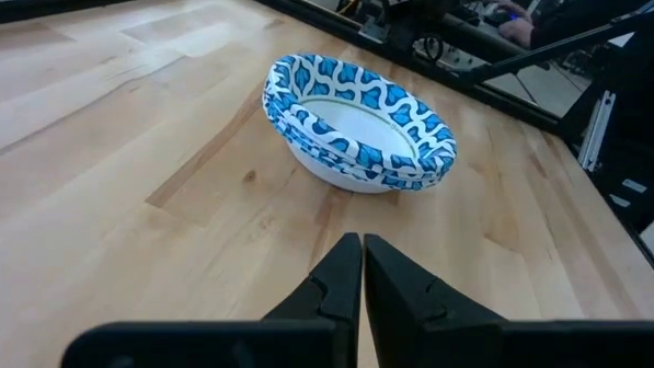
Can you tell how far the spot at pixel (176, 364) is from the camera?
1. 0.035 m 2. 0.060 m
1. 0.035 m

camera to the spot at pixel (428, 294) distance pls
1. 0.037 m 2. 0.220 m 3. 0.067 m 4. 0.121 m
3. 0.067 m

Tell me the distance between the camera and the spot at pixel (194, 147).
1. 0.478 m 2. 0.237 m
2. 0.237 m

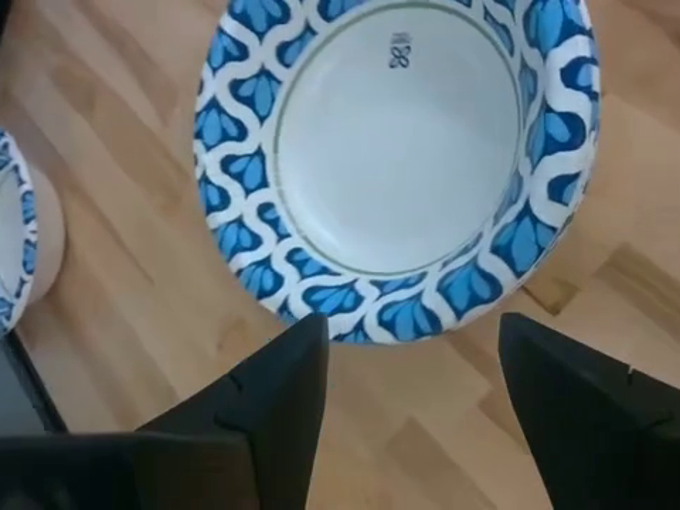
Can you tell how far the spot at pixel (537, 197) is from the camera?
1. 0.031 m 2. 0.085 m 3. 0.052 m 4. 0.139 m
4. 0.139 m

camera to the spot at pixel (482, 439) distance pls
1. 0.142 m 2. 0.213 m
2. 0.213 m

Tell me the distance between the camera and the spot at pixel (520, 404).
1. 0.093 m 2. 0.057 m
1. 0.093 m

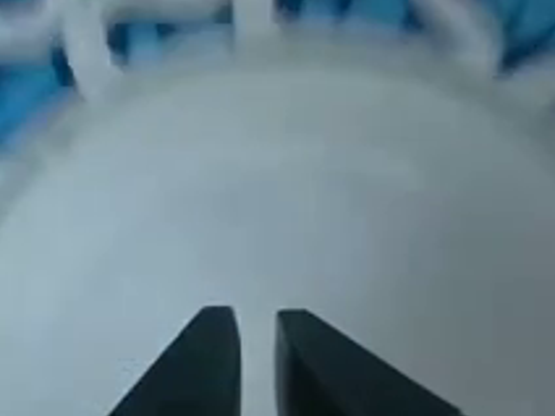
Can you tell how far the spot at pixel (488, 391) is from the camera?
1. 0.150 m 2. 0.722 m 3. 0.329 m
1. 0.150 m

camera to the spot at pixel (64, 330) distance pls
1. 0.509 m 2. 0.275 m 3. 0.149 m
3. 0.149 m

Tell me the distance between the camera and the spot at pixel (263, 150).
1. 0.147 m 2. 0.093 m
1. 0.147 m

